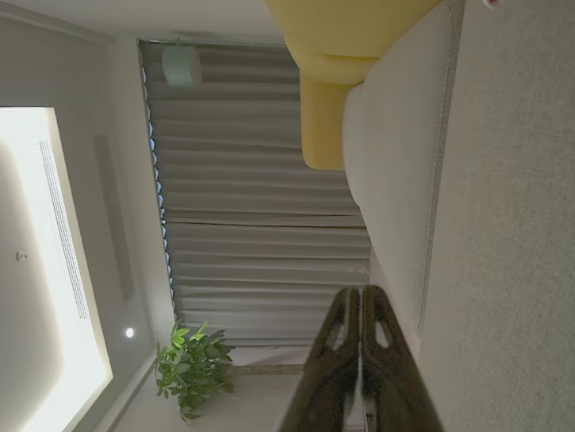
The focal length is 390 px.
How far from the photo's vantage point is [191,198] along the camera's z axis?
3.946 meters

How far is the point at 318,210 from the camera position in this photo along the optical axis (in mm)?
3845

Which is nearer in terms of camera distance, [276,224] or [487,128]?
[487,128]

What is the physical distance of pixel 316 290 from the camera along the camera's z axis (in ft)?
13.214

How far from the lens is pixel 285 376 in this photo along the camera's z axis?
3549 millimetres

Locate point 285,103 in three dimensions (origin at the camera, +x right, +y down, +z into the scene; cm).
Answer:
(-0.5, -98.1, 367.5)

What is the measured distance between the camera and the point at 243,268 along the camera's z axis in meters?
4.057

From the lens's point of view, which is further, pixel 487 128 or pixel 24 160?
pixel 24 160

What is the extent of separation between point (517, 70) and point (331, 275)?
3.833 m

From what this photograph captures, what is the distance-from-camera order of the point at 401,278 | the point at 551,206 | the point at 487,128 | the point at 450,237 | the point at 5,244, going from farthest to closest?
the point at 5,244, the point at 401,278, the point at 450,237, the point at 487,128, the point at 551,206

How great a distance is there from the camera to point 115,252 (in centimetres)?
378.1

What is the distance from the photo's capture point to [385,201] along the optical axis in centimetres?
78.3

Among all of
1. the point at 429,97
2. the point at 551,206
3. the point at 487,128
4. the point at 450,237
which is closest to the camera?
the point at 551,206

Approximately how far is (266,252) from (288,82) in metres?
1.583

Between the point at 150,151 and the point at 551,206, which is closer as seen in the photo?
the point at 551,206

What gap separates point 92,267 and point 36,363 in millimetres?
810

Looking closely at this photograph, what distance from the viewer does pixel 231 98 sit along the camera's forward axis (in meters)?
3.710

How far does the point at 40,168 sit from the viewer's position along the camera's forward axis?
3.040 meters

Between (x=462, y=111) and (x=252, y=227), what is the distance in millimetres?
3659

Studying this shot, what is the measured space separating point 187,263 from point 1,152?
178.4 centimetres

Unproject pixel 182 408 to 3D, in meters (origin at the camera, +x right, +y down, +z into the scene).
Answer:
(-0.886, 1.611, 3.286)

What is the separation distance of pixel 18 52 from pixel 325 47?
7.417 ft

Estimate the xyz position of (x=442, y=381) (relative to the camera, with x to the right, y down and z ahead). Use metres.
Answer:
(0.134, 0.144, 0.312)
